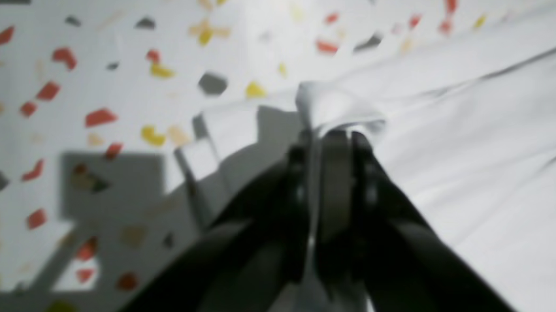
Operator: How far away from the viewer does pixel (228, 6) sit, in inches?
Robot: Depth: 8 inches.
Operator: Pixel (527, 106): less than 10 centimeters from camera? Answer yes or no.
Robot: No
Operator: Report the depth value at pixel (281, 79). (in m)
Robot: Somewhere near 0.20 meters.
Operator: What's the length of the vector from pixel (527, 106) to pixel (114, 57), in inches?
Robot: roughly 9 inches
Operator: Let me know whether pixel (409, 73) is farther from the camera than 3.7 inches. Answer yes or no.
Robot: Yes
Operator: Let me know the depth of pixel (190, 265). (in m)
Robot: Maybe 0.07 meters.
